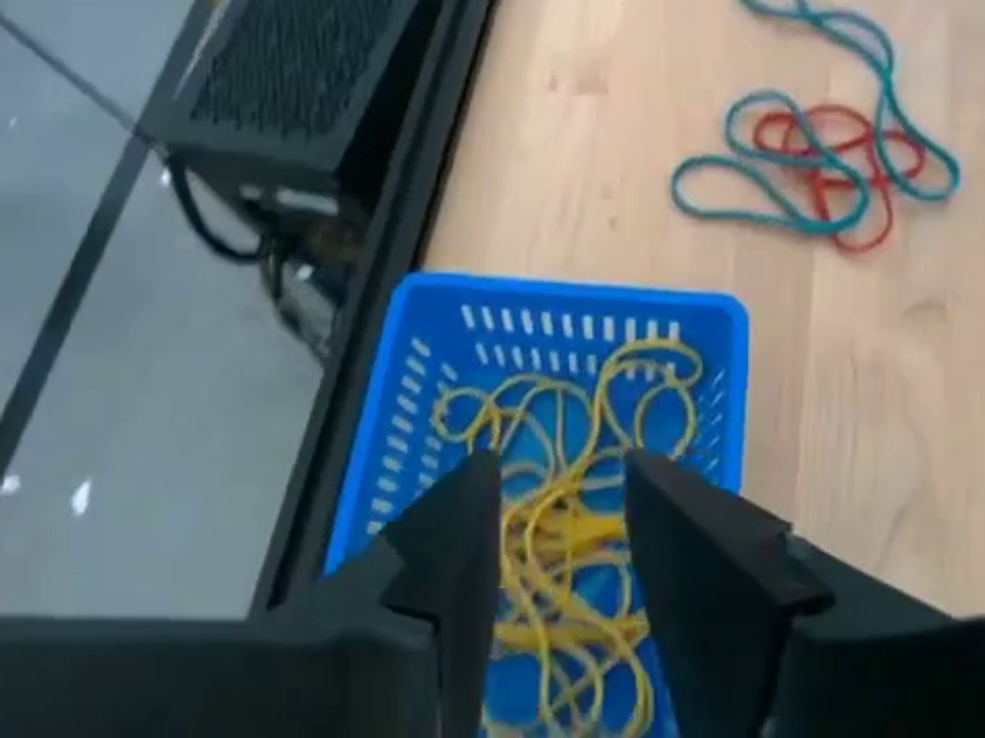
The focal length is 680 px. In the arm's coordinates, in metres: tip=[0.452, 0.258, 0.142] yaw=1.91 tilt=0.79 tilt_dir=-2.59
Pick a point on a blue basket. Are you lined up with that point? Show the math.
Blue basket: pixel (553, 346)
Spot straight below the gripper: (621, 585)
Error right in the image ~ -0.016 m
Error up in the image ~ 0.078 m
Image right, in the arm's axes = (cos(yaw), sin(yaw)) = (cos(1.91), sin(1.91)) = (-0.333, 0.943)
Image up, in the arm's axes = (-sin(yaw), cos(yaw)) = (-0.943, -0.333)
Move = error right * image right + error up * image up = -0.016 * (-0.333, 0.943) + 0.078 * (-0.943, -0.333) = (-0.068, -0.041) m
Target = tip + move = (0.452, 0.258) + (-0.068, -0.041) = (0.384, 0.217) m
Distance to move = sqrt((-0.068)**2 + (-0.041)**2) = 0.079 m
Lined up (within 0.02 m)? 0.079 >= 0.02, so no
